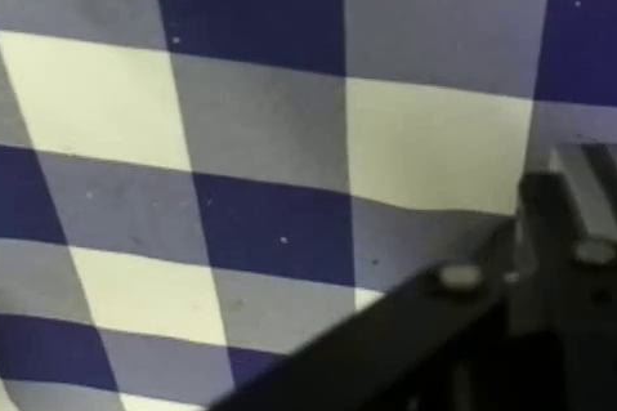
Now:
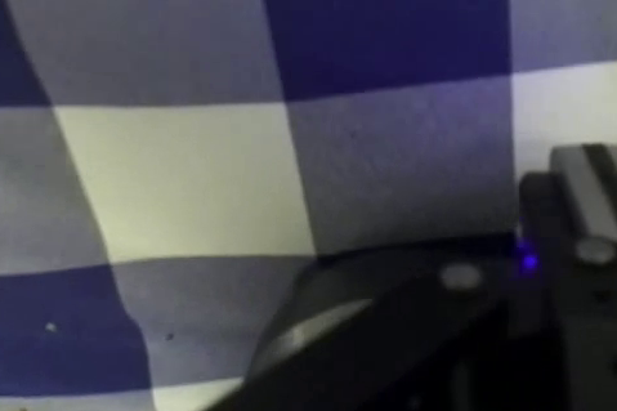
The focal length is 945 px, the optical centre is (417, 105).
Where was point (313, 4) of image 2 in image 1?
[582, 40]
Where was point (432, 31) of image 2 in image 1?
out of view
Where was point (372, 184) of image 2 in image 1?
hidden
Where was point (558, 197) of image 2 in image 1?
on the gripper
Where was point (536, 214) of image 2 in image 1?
on the gripper
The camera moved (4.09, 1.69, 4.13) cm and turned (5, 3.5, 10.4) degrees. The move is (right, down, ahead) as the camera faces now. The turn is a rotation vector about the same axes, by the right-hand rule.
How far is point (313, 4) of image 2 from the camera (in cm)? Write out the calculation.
In image 1: (582, 40)
Lens distortion: small
With the camera's turn undone = (582, 40) rotated by (-5, -3.5, -10.4) degrees = (516, 99)
Disparity in x = 516 - 313 = 203 px
Pixels from centre = 516 - 417 = 99 px
Depth = (focal length * move right - pixels from centre * move ahead) / disparity = (945 * 4.09 - 99 * 4.13) / 203 = (3865.05 - 408.87) / 203 = 3456.18 / 203 = 17.0 cm
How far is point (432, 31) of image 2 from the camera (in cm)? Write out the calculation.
In image 1: out of view, so can't triangulate
Depth by eye: about 17.2 cm
